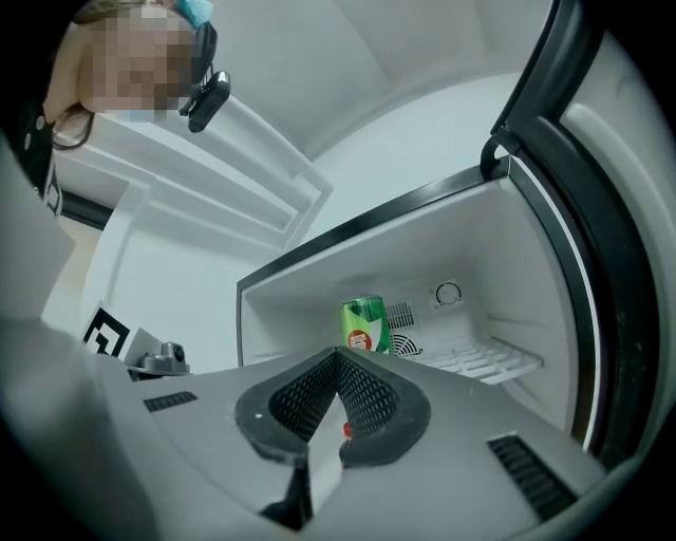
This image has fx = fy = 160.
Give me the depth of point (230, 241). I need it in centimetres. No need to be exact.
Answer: 84
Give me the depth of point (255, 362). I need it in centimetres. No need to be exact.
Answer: 23
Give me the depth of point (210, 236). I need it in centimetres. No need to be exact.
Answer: 74
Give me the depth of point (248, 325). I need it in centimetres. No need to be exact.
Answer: 24
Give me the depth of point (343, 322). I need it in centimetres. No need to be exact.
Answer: 21
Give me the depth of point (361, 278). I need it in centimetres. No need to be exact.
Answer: 25
